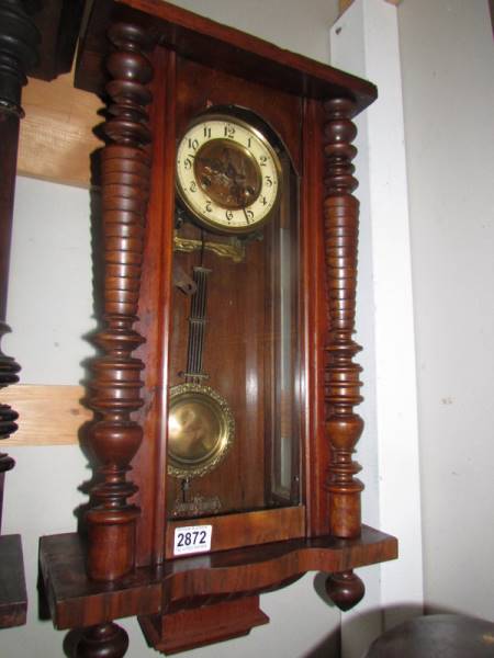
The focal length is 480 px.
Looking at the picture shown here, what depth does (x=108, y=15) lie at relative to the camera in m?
0.64

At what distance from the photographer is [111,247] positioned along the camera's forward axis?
62 cm

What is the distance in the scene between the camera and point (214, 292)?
0.82 m

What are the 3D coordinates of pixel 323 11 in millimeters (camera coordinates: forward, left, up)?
(1152, -182, 756)

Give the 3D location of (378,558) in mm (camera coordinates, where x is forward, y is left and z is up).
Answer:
(723, -196, -343)

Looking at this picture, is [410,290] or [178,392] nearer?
[178,392]

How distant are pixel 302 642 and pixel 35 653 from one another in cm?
51

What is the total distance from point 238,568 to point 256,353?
33 cm

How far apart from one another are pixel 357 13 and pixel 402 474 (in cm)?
100

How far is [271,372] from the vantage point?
32.0 inches

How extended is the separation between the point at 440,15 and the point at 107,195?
819 mm

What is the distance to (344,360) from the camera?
762 millimetres

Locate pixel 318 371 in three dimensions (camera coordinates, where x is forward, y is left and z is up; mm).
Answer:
(769, -114, -67)

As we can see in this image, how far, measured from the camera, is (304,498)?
743 millimetres

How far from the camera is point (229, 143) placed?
0.79m

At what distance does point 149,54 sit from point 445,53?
2.03ft

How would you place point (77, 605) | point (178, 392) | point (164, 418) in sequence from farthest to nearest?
point (178, 392)
point (164, 418)
point (77, 605)

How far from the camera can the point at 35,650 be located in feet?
2.44

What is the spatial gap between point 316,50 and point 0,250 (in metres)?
0.89

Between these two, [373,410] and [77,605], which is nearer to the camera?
[77,605]

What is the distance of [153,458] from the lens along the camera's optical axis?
2.06ft

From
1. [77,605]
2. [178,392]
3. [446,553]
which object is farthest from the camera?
[446,553]
